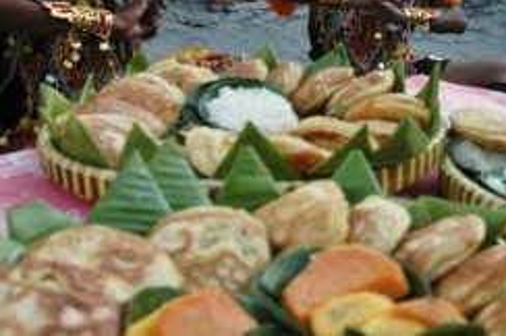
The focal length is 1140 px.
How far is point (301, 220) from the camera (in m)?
1.335
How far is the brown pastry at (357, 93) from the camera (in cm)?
193.0
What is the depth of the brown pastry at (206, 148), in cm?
163.4
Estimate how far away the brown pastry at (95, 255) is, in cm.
119.2
